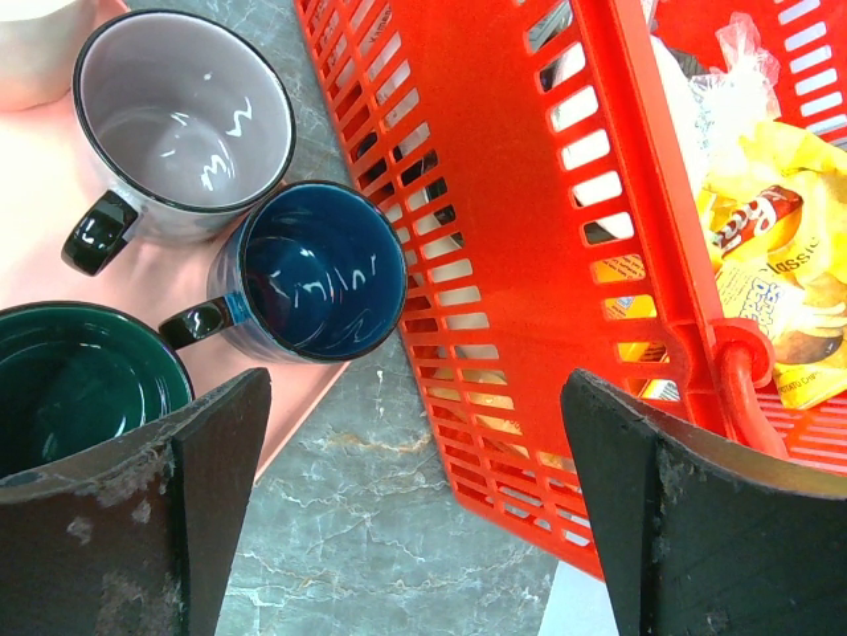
Input: Given the green mug near (89,374) and the grey mug near (187,115), which one is farther from the end-effector's fingertips?
1: the grey mug
2: the green mug
Output: 1: the grey mug
Input: Of the two objects the red basket near (440,100) and the navy mug near (307,281), which is at the greater distance from the gripper's fingertips?
1: the red basket
2: the navy mug
Output: 2: the navy mug
